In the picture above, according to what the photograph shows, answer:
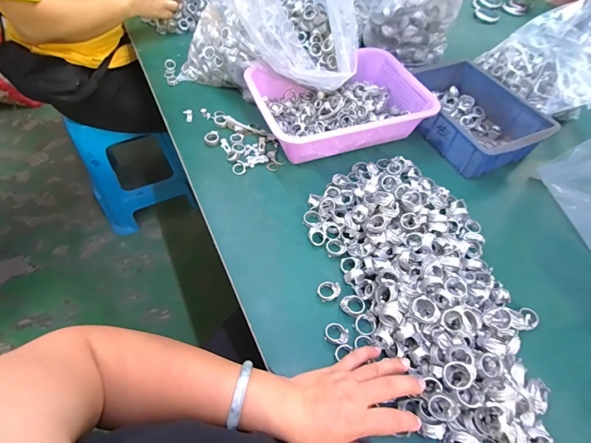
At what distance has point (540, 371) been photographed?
14.97 inches

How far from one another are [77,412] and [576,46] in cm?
89.4

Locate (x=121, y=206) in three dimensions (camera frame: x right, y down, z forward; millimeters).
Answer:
(-632, -54, 1154)

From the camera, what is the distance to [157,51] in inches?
28.73

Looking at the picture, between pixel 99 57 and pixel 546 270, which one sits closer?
pixel 546 270

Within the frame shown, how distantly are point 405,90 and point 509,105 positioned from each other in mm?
199

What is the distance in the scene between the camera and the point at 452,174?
564 millimetres

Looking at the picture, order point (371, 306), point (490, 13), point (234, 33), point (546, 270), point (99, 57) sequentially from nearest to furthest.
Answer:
point (371, 306) < point (546, 270) < point (234, 33) < point (99, 57) < point (490, 13)

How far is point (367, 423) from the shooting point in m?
0.295

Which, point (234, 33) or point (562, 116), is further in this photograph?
point (562, 116)

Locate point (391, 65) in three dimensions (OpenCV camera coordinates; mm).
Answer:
(188, -306, 623)

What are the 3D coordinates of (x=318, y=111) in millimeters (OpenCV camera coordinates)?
(43, -204, 591)

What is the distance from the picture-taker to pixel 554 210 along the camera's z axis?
53.0 cm

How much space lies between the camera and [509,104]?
0.600 metres

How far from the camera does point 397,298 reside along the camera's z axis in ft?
1.234

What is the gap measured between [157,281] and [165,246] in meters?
0.150

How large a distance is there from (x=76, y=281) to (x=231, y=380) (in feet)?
3.715

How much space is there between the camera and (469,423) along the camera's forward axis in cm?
31.9

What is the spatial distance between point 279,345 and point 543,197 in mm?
510

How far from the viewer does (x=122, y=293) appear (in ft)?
3.709

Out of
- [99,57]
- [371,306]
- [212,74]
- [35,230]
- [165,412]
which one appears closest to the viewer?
[165,412]

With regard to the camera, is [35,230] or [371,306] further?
[35,230]

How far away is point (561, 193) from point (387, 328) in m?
0.406
